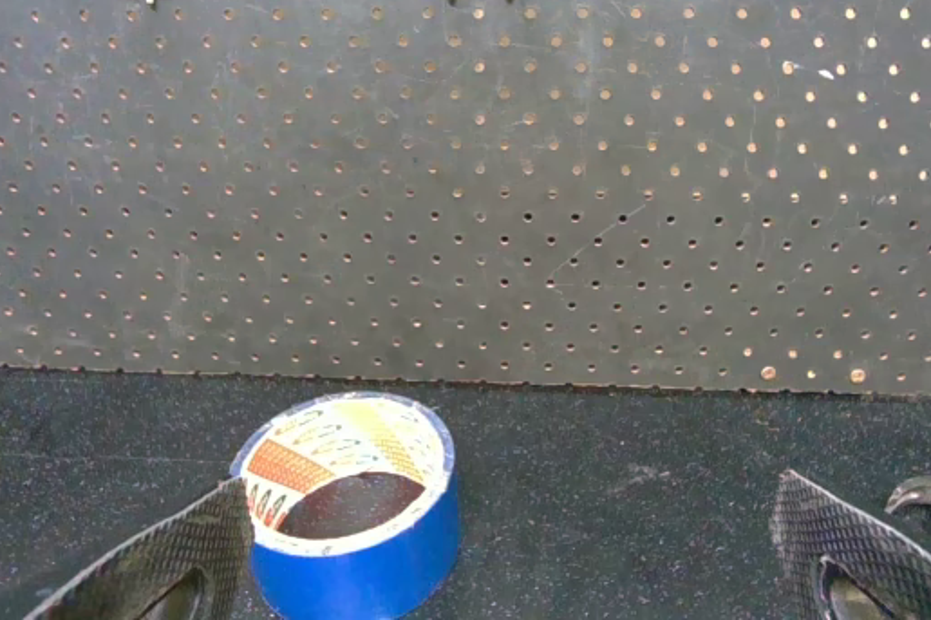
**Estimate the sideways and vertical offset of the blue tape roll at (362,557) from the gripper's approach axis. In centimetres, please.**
5.5 cm left, 10.6 cm down

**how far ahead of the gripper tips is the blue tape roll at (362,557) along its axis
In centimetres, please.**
6.7 cm

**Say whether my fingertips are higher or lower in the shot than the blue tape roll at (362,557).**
higher

